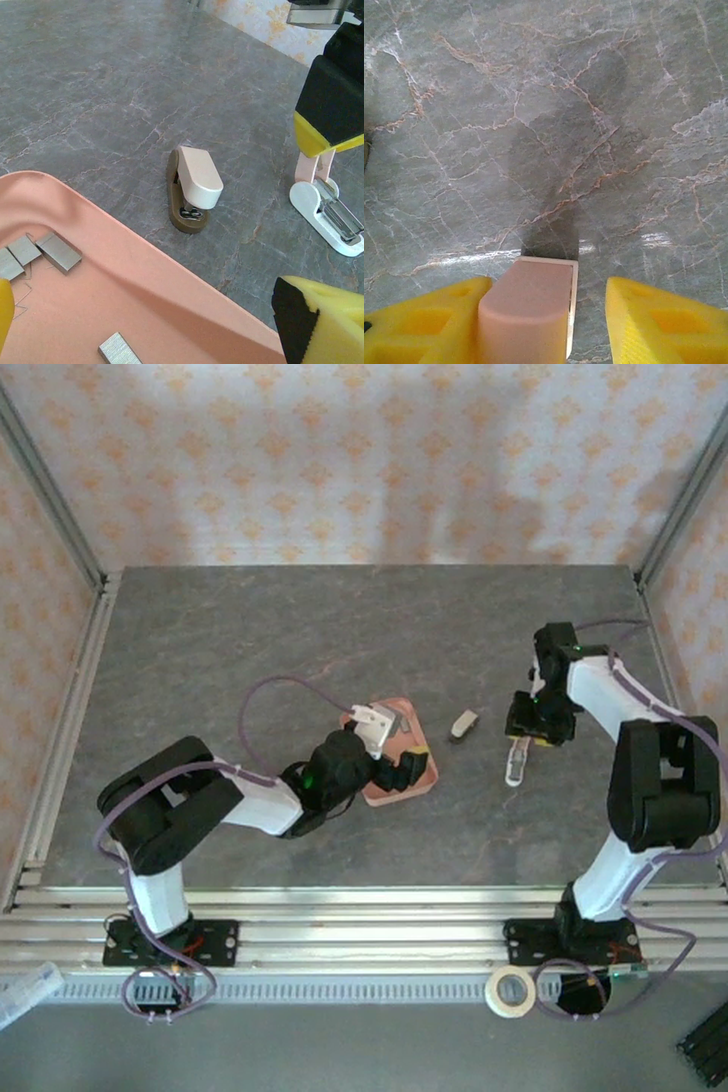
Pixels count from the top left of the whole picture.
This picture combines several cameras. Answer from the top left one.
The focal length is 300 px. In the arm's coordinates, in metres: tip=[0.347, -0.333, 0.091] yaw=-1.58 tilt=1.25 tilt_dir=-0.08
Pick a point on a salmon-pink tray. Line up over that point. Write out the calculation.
Salmon-pink tray: pixel (149, 288)
Where the gripper would land: (111, 357)
Gap right in the picture ≈ 0.017 m
Gap up in the picture ≈ 0.031 m
Picture right, in the arm's axes = (cos(yaw), sin(yaw)) = (cos(-1.58), sin(-1.58)) = (-0.009, -1.000)
Picture up, in the arm's axes = (-sin(yaw), cos(yaw)) = (1.000, -0.009)
Move = gap right × picture right + gap up × picture up = 0.017 × (-0.009, -1.000) + 0.031 × (1.000, -0.009) = (0.031, -0.017) m
New position = tip + move = (0.347, -0.333) + (0.031, -0.017) = (0.378, -0.350) m
Distance to move = √(0.031² + (-0.017)²) = 0.035 m
Lined up already (within 0.02 m)? 0.035 ≥ 0.02, so no
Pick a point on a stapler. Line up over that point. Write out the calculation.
Stapler: pixel (327, 211)
Where the gripper would land: (111, 357)
Gap right in the picture ≈ 0.163 m
Gap up in the picture ≈ 0.111 m
Picture right, in the arm's axes = (cos(yaw), sin(yaw)) = (cos(-1.58), sin(-1.58)) = (-0.009, -1.000)
Picture up, in the arm's axes = (-sin(yaw), cos(yaw)) = (1.000, -0.009)
Move = gap right × picture right + gap up × picture up = 0.163 × (-0.009, -1.000) + 0.111 × (1.000, -0.009) = (0.110, -0.164) m
New position = tip + move = (0.347, -0.333) + (0.110, -0.164) = (0.457, -0.497) m
Distance to move = √(0.110² + (-0.164)²) = 0.197 m
Lined up already (within 0.02 m)? 0.197 ≥ 0.02, so no
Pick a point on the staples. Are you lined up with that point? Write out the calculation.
Staples: pixel (58, 251)
Where the gripper would land: (111, 357)
Gap right in the picture ≈ -0.034 m
Gap up in the picture ≈ 0.053 m
Picture right, in the arm's axes = (cos(yaw), sin(yaw)) = (cos(-1.58), sin(-1.58)) = (-0.009, -1.000)
Picture up, in the arm's axes = (-sin(yaw), cos(yaw)) = (1.000, -0.009)
Move = gap right × picture right + gap up × picture up = -0.034 × (-0.009, -1.000) + 0.053 × (1.000, -0.009) = (0.053, 0.034) m
New position = tip + move = (0.347, -0.333) + (0.053, 0.034) = (0.400, -0.299) m
Distance to move = √(0.053² + 0.034²) = 0.063 m
Lined up (within 0.02 m)? 0.063 ≥ 0.02, so no
